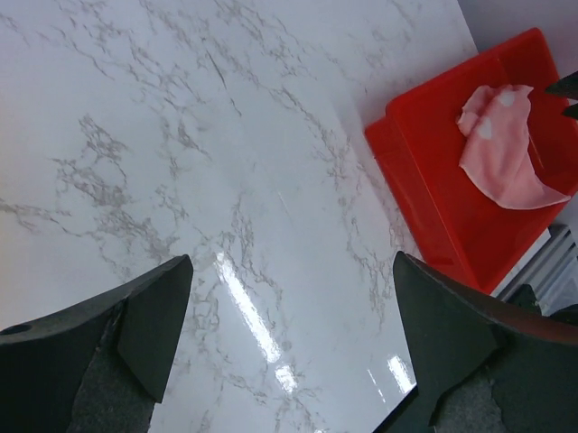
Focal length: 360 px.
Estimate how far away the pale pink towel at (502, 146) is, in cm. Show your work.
Physical size ≈ 23.0 cm
Edge pixels: (481, 86), (524, 208)
Apparent size = √((524 − 481)² + (208 − 86)²) = 129 px
Distance = focal length × physical size ÷ apparent size = 360 × 23.0 ÷ 129 = 64.2 cm
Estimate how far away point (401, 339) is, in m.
0.49
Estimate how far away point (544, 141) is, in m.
0.69
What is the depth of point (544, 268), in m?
0.68
